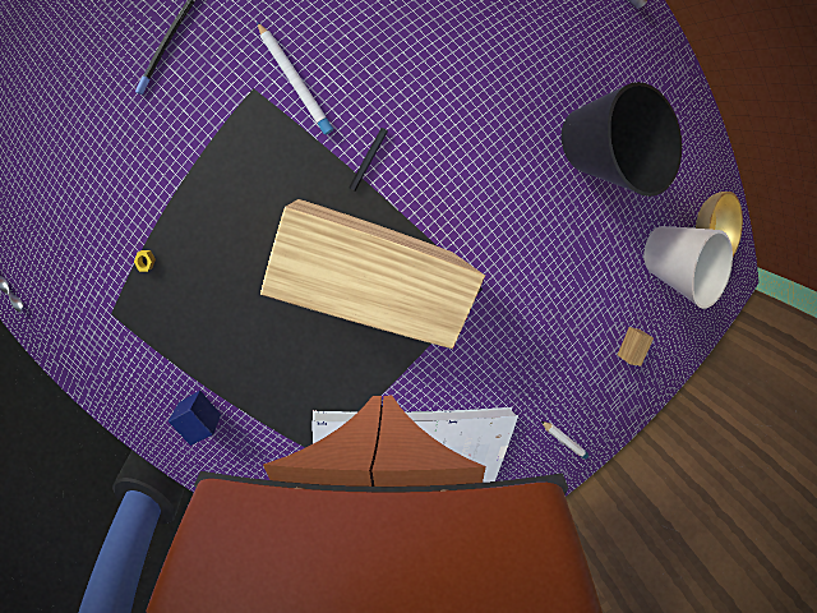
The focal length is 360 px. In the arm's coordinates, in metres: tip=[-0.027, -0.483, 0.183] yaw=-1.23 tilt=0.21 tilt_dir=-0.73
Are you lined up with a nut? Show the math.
Nut: at (141, 263)
Spot straight below the gripper: (362, 302)
Gap right in the picture ≈ -0.187 m
Gap up in the picture ≈ 0.027 m
Picture right, in the arm's axes = (cos(yaw), sin(yaw)) = (cos(-1.23), sin(-1.23)) = (0.334, -0.942)
Picture up, in the arm's axes = (-sin(yaw), cos(yaw)) = (0.942, 0.334)
Move = gap right × picture right + gap up × picture up = -0.187 × (0.334, -0.942) + 0.027 × (0.942, 0.334) = (-0.037, 0.185) m
Goal = tip + move = (-0.027, -0.483) + (-0.037, 0.185) = (-0.064, -0.298) m
Length of the move = √((-0.037)² + 0.185²) = 0.189 m
Lined up (within 0.02 m)? 0.189 ≥ 0.02, so no
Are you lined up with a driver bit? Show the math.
Driver bit: at (368, 158)
Spot straight below the gripper: (362, 302)
Gap right in the picture ≈ 0.013 m
Gap up in the picture ≈ 0.090 m
Picture right, in the arm's axes = (cos(yaw), sin(yaw)) = (cos(-1.23), sin(-1.23)) = (0.334, -0.942)
Picture up, in the arm's axes = (-sin(yaw), cos(yaw)) = (0.942, 0.334)
Move = gap right × picture right + gap up × picture up = 0.013 × (0.334, -0.942) + 0.090 × (0.942, 0.334) = (0.089, 0.018) m
Goal = tip + move = (-0.027, -0.483) + (0.089, 0.018) = (0.062, -0.465) m
Length of the move = √(0.089² + 0.018²) = 0.091 m
Lined up (within 0.02 m)? 0.091 ≥ 0.02, so no
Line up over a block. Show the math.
Block: at (369, 275)
Spot straight below the gripper: (362, 302)
Gap right in the picture ≈ 0.005 m
Gap up in the picture ≈ 0.017 m
Picture right, in the arm's axes = (cos(yaw), sin(yaw)) = (cos(-1.23), sin(-1.23)) = (0.334, -0.942)
Picture up, in the arm's axes = (-sin(yaw), cos(yaw)) = (0.942, 0.334)
Move = gap right × picture right + gap up × picture up = 0.005 × (0.334, -0.942) + 0.017 × (0.942, 0.334) = (0.018, 0.001) m
Goal = tip + move = (-0.027, -0.483) + (0.018, 0.001) = (-0.009, -0.482) m
Length of the move = √(0.018² + 0.001²) = 0.018 m
Lined up to begin with (within 0.02 m)? 0.018 < 0.02, so yes
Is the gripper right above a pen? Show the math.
Pen: at (295, 79)
Spot straight below the gripper: (362, 302)
Gap right in the picture ≈ -0.039 m
Gap up in the picture ≈ 0.155 m
Picture right, in the arm's axes = (cos(yaw), sin(yaw)) = (cos(-1.23), sin(-1.23)) = (0.334, -0.942)
Picture up, in the arm's axes = (-sin(yaw), cos(yaw)) = (0.942, 0.334)
Move = gap right × picture right + gap up × picture up = -0.039 × (0.334, -0.942) + 0.155 × (0.942, 0.334) = (0.133, 0.089) m
Goal = tip + move = (-0.027, -0.483) + (0.133, 0.089) = (0.106, -0.394) m
Length of the move = √(0.133² + 0.089²) = 0.160 m
Lined up (within 0.02 m)? 0.160 ≥ 0.02, so no
